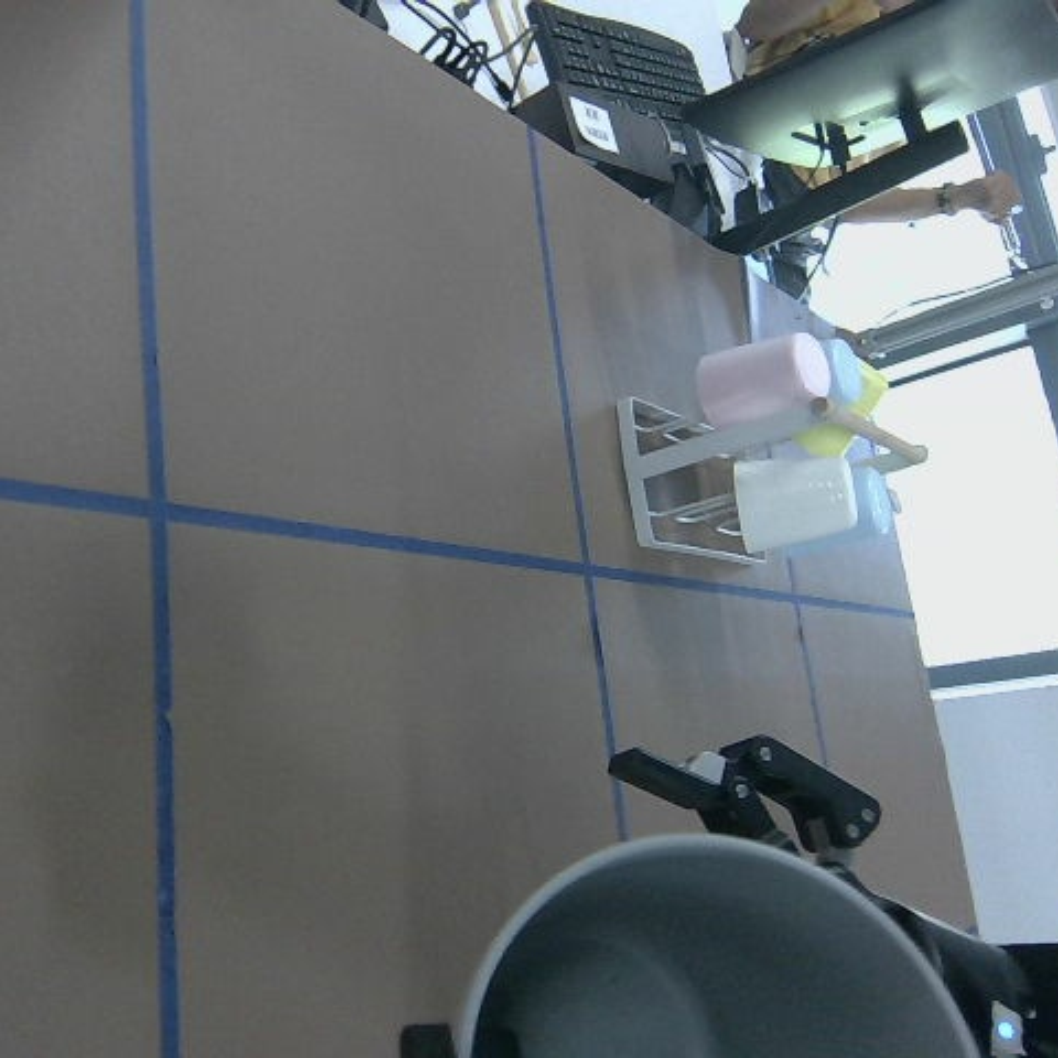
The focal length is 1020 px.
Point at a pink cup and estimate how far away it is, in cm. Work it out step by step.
Pixel: (754, 380)
Edge pixels: (755, 342), (771, 413)
Span in pixels = sqrt((771 - 755)**2 + (413 - 342)**2) = 73 px
True span ~ 5.9 cm
Depth = focal length * true span / span in pixels = 1020 * 5.9 / 73 = 82.4 cm
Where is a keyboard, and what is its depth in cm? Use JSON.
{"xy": [638, 67], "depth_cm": 131.4}
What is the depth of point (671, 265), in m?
1.047
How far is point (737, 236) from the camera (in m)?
1.291
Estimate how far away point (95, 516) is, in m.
0.487
